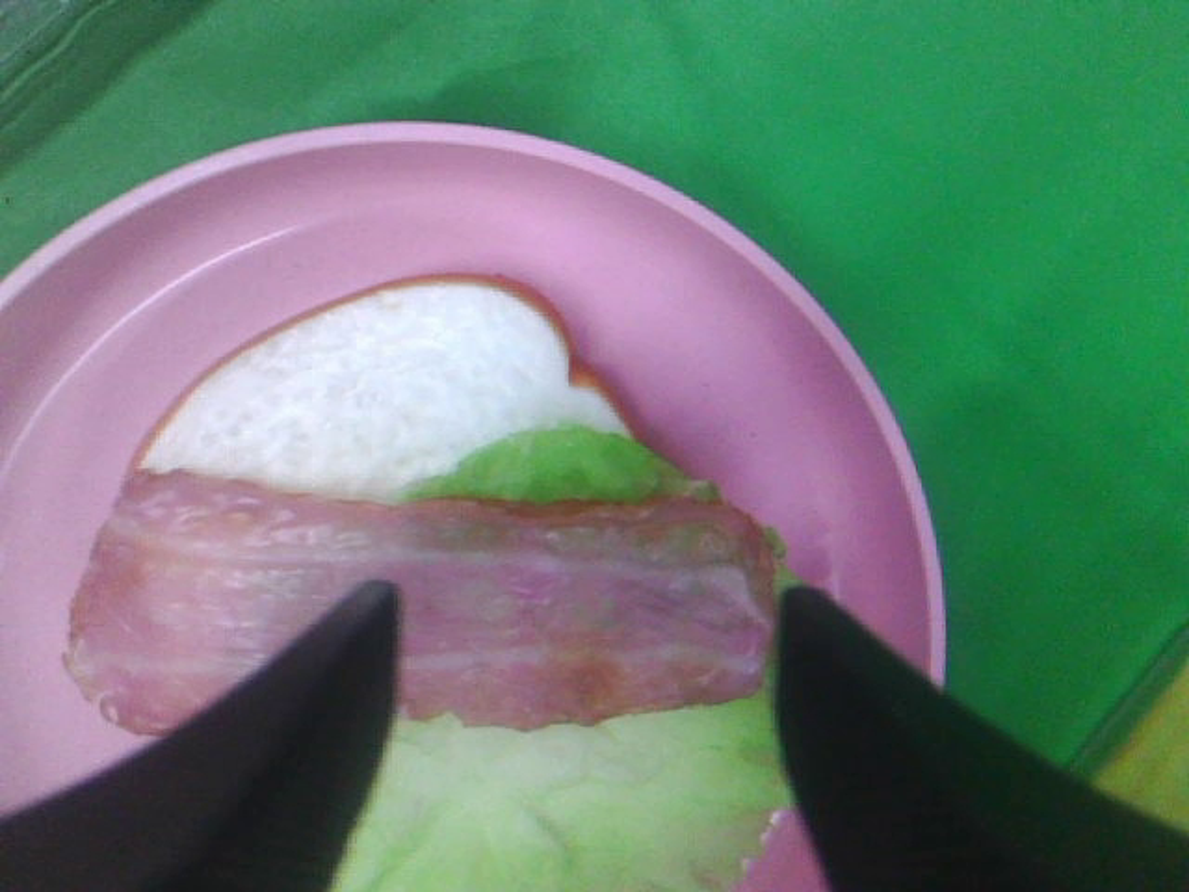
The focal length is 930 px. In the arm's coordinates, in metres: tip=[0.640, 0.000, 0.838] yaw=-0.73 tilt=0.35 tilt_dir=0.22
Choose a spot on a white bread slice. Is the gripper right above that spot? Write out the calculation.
White bread slice: pixel (374, 391)
Going straight down, the gripper lands at: (526, 552)
Gap right in the picture: about -0.028 m
Gap up in the picture: about 0.030 m
Picture right, in the arm's axes = (cos(yaw), sin(yaw)) = (cos(-0.73), sin(-0.73)) = (0.745, -0.667)
Picture up, in the arm's axes = (-sin(yaw), cos(yaw)) = (0.667, 0.745)
Move = gap right * picture right + gap up * picture up = -0.028 * (0.745, -0.667) + 0.030 * (0.667, 0.745) = (-0.001, 0.041) m
New position = tip + move = (0.640, 0.000) + (-0.001, 0.041) = (0.639, 0.041) m
Distance to move = sqrt((-0.001)^2 + 0.041^2) = 0.041 m
Lined up (within 0.02 m)? 0.041 >= 0.02, so no
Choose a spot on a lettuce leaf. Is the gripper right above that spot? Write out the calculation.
Lettuce leaf: pixel (560, 818)
Going straight down, the gripper lands at: (526, 552)
Gap right in the picture: about 0.007 m
Gap up in the picture: about -0.054 m
Picture right, in the arm's axes = (cos(yaw), sin(yaw)) = (cos(-0.73), sin(-0.73)) = (0.745, -0.667)
Picture up, in the arm's axes = (-sin(yaw), cos(yaw)) = (0.667, 0.745)
Move = gap right * picture right + gap up * picture up = 0.007 * (0.745, -0.667) + (-0.054) * (0.667, 0.745) = (-0.031, -0.045) m
New position = tip + move = (0.640, 0.000) + (-0.031, -0.045) = (0.609, -0.045) m
Distance to move = sqrt((-0.031)^2 + (-0.045)^2) = 0.055 m
Lined up (within 0.02 m)? 0.055 >= 0.02, so no
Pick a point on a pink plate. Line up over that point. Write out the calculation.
Pink plate: pixel (744, 316)
Going straight down, the gripper lands at: (526, 552)
Gap right in the picture: about 0.046 m
Gap up in the picture: about 0.045 m
Picture right, in the arm's axes = (cos(yaw), sin(yaw)) = (cos(-0.73), sin(-0.73)) = (0.745, -0.667)
Picture up, in the arm's axes = (-sin(yaw), cos(yaw)) = (0.667, 0.745)
Move = gap right * picture right + gap up * picture up = 0.046 * (0.745, -0.667) + 0.045 * (0.667, 0.745) = (0.064, 0.003) m
New position = tip + move = (0.640, 0.000) + (0.064, 0.003) = (0.704, 0.003) m
Distance to move = sqrt(0.064^2 + 0.003^2) = 0.064 m
Lined up to begin with (within 0.02 m)? 0.064 >= 0.02, so no
